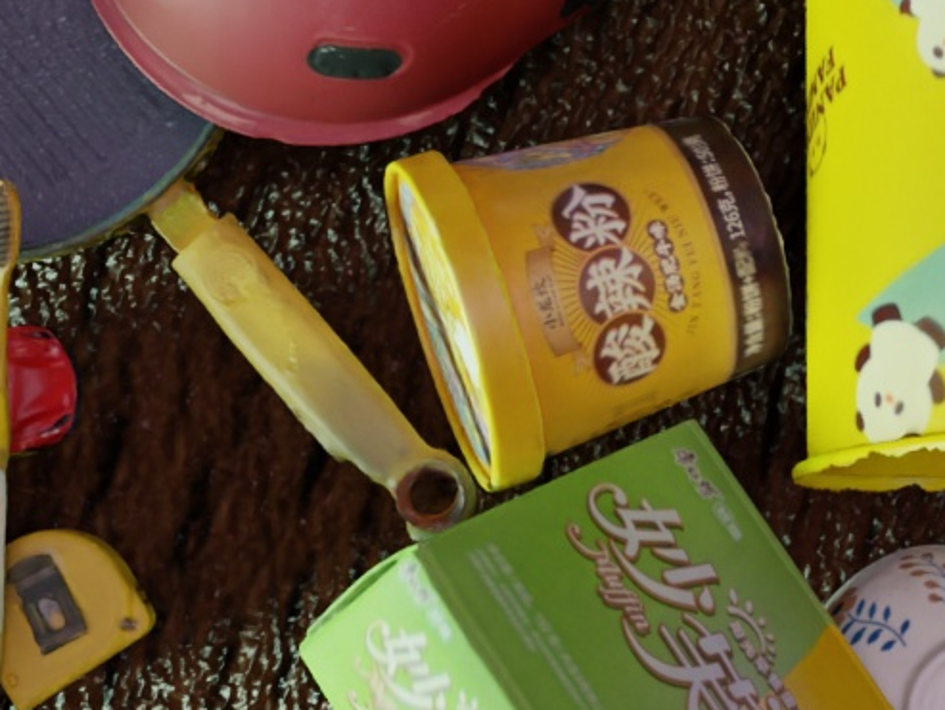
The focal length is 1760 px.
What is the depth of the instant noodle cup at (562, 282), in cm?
61.5
